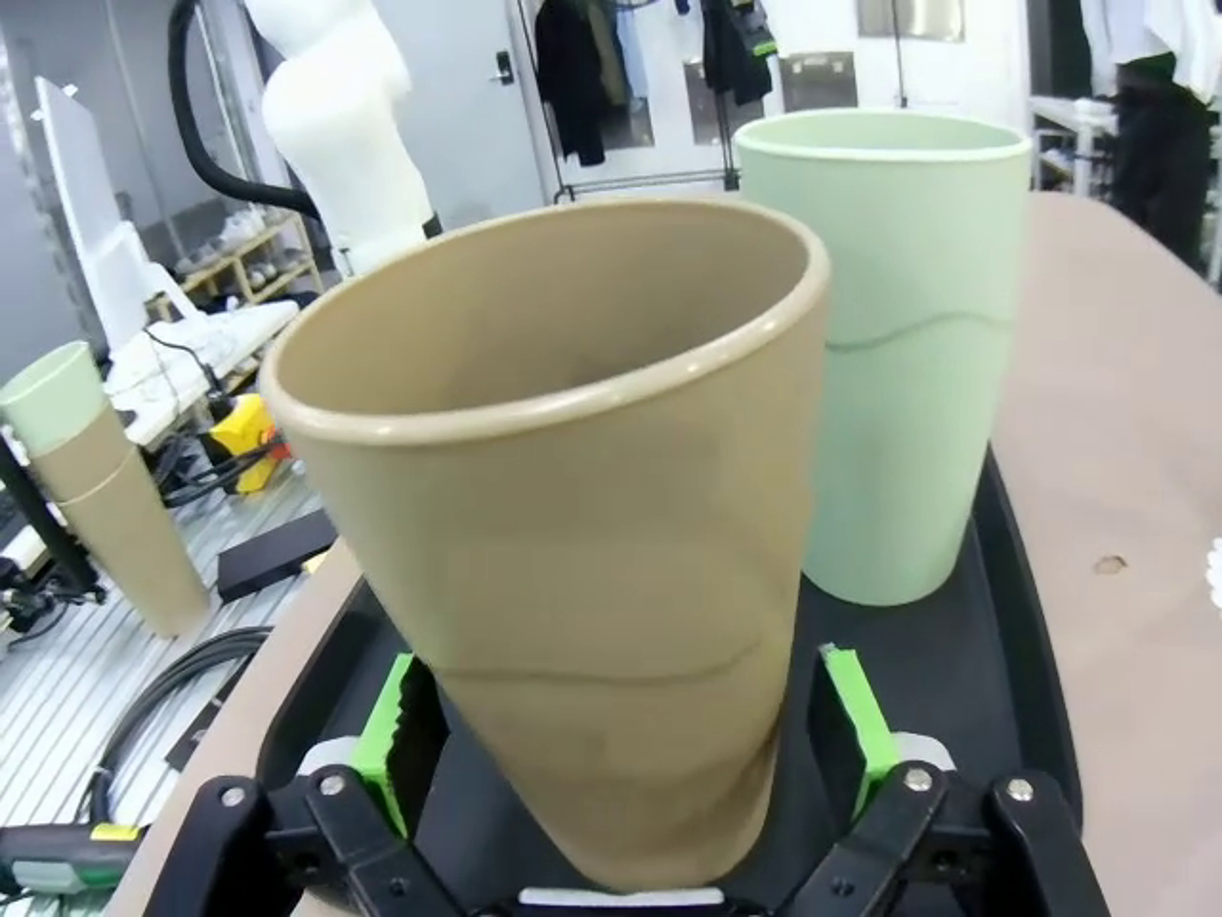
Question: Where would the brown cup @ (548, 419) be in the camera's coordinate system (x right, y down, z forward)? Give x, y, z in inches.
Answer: (-0.2, -0.2, 2.6)

